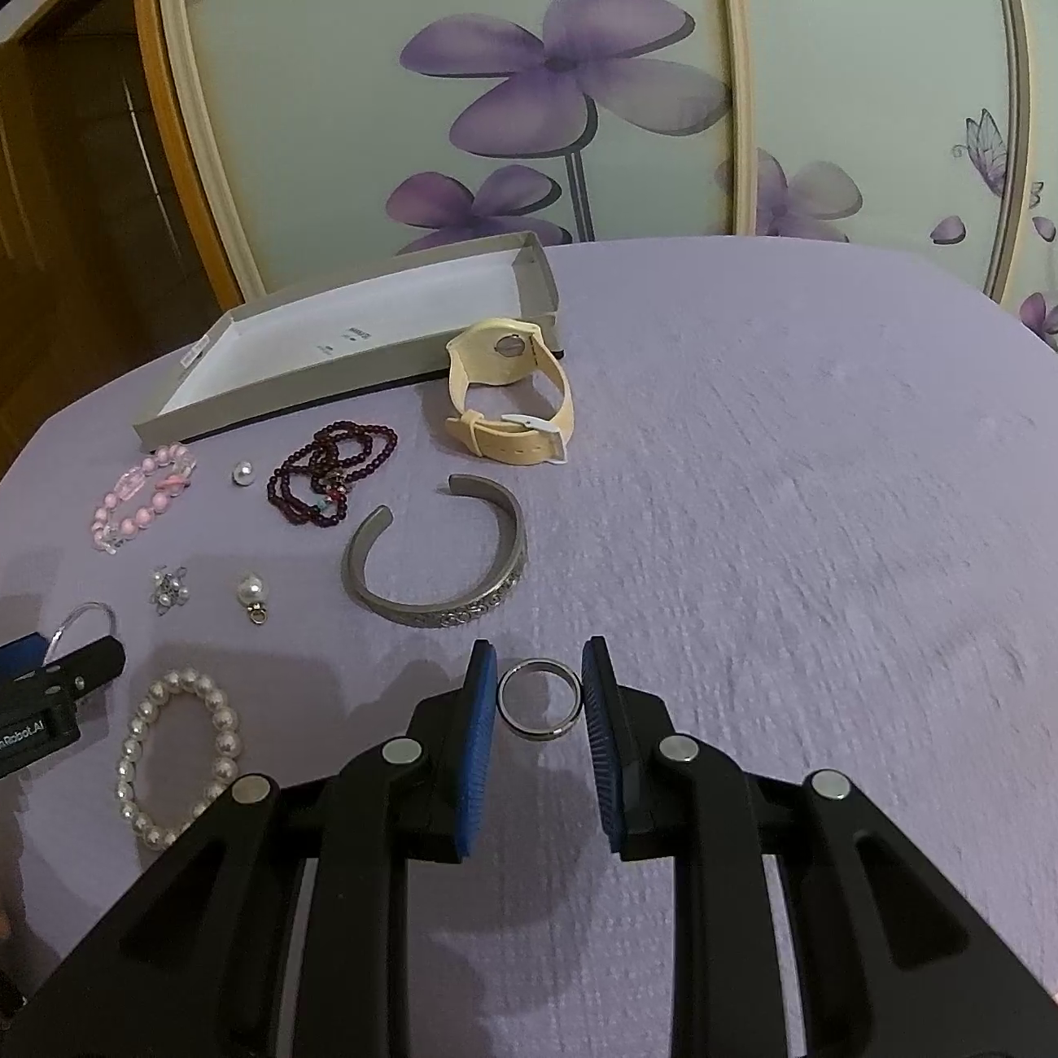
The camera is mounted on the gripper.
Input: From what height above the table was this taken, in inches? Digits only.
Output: 5.5
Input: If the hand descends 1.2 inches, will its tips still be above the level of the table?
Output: no
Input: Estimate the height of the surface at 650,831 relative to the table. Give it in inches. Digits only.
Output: 2.4
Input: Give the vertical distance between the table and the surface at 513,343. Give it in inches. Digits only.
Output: 1.0
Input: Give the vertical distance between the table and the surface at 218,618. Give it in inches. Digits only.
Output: 0.0
